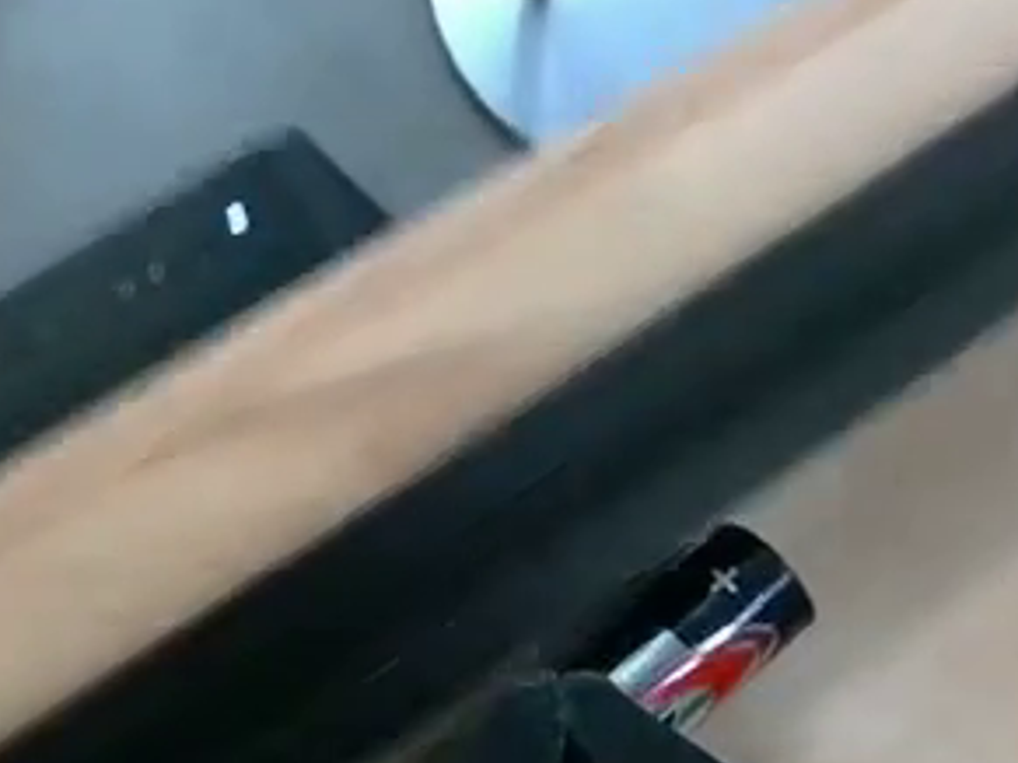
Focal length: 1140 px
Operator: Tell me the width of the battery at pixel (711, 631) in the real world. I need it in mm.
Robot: 13 mm, roughly.
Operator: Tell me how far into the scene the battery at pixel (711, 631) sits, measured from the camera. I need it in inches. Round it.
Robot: Around 4 in.
